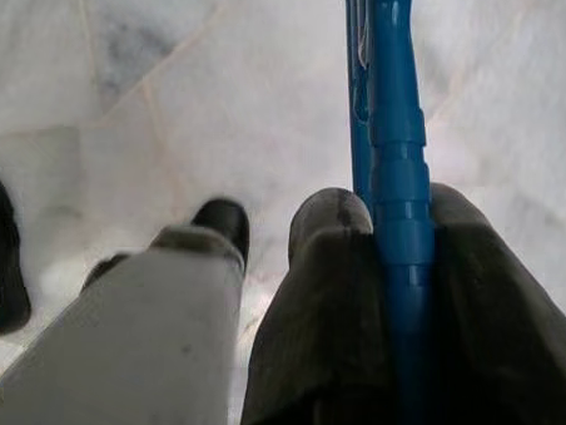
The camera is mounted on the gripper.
Depth difference? pixel (51,18) vs. pixel (398,122). -> Approximately 0.508 m
How much is the distance from pixel (179,136) to pixel (398,122)? -> Approximately 0.554 m
Looking at this photo, what's the depth of pixel (524,194)? -> Approximately 0.632 m
Tell me the distance from the viewpoint to pixel (41,8). -> Approximately 0.580 m
distance camera pixel (495,302) -> Approximately 0.060 m
